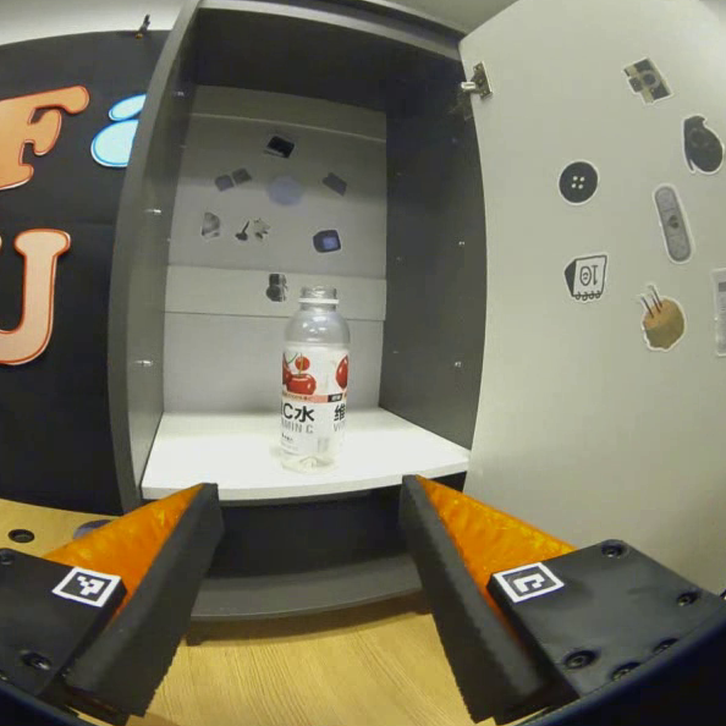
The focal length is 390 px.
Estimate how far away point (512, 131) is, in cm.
33.7
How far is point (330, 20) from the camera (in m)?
0.353
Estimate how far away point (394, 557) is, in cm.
40.8
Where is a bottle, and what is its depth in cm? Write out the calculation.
Pixel: (315, 355)
Edge pixels: (282, 378), (347, 379)
Size in pixels = sqrt((347 - 282)^2 + (379 - 378)^2) = 65 px
True size ≈ 6.1 cm
Depth = focal length * true size / size in pixels = 390 * 6.1 / 65 = 36.6 cm
